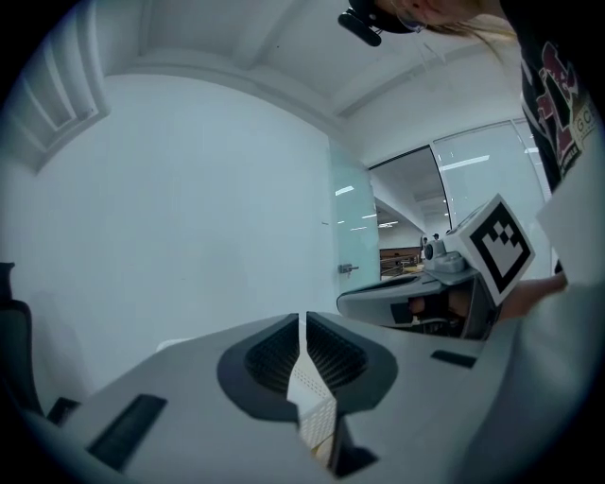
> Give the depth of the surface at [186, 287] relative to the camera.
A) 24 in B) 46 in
A) 24 in
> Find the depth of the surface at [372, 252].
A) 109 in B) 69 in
B) 69 in
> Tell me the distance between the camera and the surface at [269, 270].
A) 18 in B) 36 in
B) 36 in
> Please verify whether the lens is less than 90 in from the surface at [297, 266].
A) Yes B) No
A) Yes
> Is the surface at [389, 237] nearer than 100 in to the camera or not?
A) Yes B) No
B) No
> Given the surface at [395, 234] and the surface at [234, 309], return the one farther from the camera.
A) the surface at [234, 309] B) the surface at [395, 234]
B) the surface at [395, 234]
